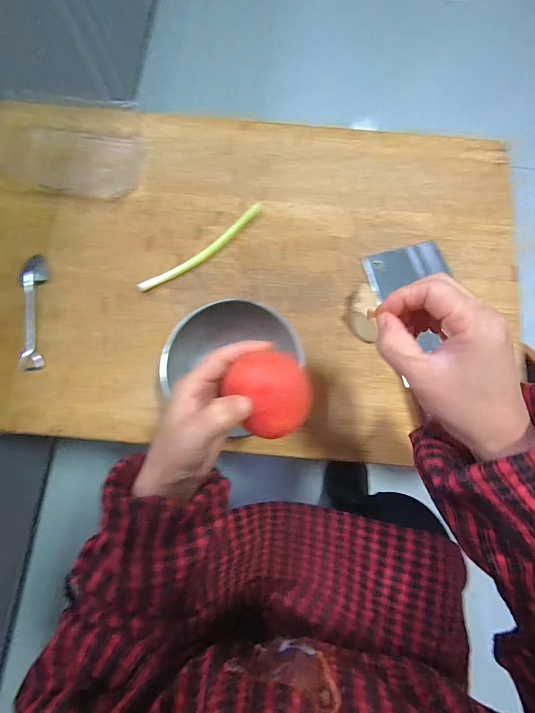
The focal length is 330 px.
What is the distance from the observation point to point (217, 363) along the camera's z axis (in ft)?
0.833

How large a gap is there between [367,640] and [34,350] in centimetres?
48.6

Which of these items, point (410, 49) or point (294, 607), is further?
point (410, 49)

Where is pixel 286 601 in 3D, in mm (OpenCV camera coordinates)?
(21, 269, 363)

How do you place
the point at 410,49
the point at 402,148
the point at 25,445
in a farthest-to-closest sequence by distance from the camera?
the point at 410,49 > the point at 25,445 > the point at 402,148

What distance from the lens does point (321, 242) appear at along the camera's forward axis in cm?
43.3

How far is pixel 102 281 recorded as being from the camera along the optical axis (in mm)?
424

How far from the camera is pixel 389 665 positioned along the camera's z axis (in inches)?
10.48

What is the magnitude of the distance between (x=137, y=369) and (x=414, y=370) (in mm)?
320

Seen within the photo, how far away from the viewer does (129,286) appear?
42.4 centimetres

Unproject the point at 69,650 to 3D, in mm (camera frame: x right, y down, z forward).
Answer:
(-143, 212, 239)

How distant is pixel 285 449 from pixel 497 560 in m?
0.214

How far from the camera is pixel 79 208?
0.442 m

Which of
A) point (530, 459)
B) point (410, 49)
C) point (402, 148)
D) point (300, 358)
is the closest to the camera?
point (530, 459)

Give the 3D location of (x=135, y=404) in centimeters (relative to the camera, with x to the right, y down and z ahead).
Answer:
(-16.0, 5.9, 40.2)

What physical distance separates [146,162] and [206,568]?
512mm

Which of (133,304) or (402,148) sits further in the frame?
(402,148)

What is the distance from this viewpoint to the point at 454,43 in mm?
1327

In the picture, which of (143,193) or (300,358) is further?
(143,193)

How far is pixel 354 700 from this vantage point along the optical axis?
206 mm

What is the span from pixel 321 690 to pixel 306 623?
154 mm

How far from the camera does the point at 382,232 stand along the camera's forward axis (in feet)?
1.441

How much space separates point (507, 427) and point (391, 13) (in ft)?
5.899
